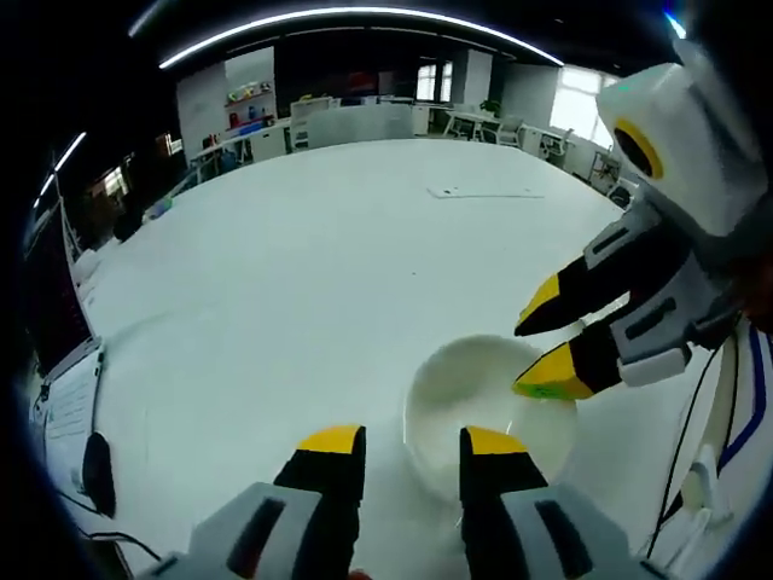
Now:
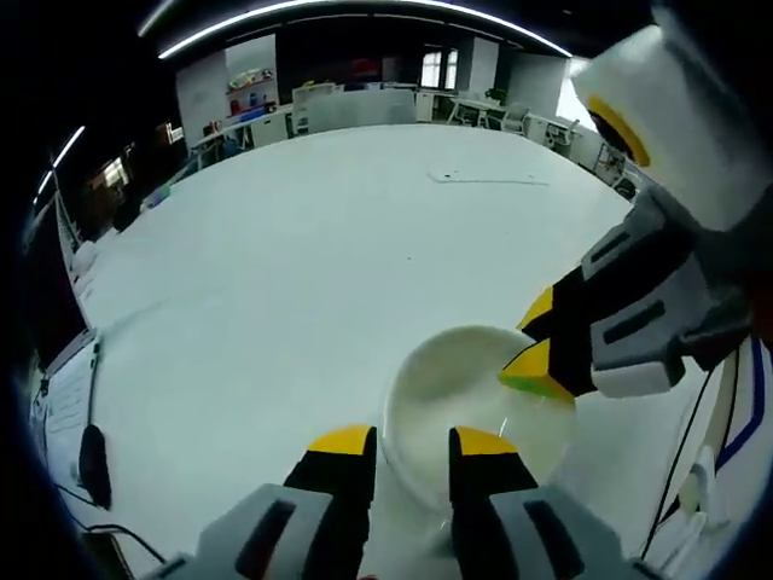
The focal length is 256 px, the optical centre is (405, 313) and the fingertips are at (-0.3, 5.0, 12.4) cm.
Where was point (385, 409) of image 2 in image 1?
[404, 415]
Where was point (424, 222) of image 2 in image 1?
[426, 238]
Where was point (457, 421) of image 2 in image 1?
[469, 423]
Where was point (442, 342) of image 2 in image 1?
[452, 350]
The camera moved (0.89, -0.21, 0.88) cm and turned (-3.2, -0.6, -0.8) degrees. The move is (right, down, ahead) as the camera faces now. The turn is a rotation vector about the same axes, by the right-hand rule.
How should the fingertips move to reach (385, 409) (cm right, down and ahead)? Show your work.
Match in image 1: (404, 415)
Lens distortion: too large to triangulate
Estimated depth ≈ 11.2 cm
Right of the camera ≈ -0.9 cm
Down from the camera ≈ 4.4 cm
From the fingertips = (right, down, depth) - fingertips = (-0.9, 4.4, 11.2) - (-0.3, 5.0, 12.4) = (-0.6, -0.6, -1.2) cm
Between the fingers? yes
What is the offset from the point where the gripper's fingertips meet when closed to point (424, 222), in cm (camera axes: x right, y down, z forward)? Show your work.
Match in image 1: (426, 238)
Lens distortion: small
With the camera's turn undone = (426, 238) rotated by (3.2, 0.6, 0.8) degrees = (430, 222)
Disparity in x = 430 - 424 = 6 px, too small to triangulate
Estimated depth ≈ 31.8 cm
Right of the camera ≈ 2.5 cm
Down from the camera ≈ -11.8 cm
From the fingertips = (right, down, depth) - fingertips = (2.5, -11.8, 31.8) - (-0.3, 5.0, 12.4) = (2.8, -16.8, 19.4) cm
Between the fingers? no
